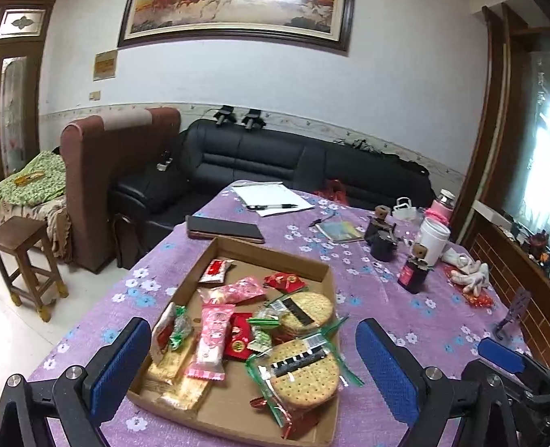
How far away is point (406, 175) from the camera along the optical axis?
1.539 meters

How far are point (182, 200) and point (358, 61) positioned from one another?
157.1 cm

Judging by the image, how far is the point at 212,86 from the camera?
1.642 metres

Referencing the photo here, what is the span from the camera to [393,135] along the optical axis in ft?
5.355

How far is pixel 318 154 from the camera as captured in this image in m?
1.555

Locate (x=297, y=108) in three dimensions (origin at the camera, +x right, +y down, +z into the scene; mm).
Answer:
(171, -834, 1658)

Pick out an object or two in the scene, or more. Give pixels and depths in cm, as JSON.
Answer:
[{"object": "small book", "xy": [340, 231], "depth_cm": 62.6}, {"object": "shallow cardboard tray", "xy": [233, 420], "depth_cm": 18.8}, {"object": "dark tablet", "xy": [223, 228], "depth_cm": 49.6}, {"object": "pen", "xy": [272, 206], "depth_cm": 67.3}]

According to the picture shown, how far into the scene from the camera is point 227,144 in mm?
1552

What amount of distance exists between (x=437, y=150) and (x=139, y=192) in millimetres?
2093

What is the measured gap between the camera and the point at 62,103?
1.749m

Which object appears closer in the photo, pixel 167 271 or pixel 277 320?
pixel 277 320

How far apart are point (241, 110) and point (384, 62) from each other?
1141 mm

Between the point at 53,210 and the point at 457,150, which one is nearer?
the point at 53,210

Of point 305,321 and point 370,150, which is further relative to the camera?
point 370,150

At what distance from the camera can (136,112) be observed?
1.247 m

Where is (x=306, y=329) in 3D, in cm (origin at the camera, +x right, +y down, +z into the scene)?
(4.0, 12.6, 27.7)

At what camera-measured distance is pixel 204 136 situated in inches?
61.56

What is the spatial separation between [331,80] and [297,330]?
1752 millimetres
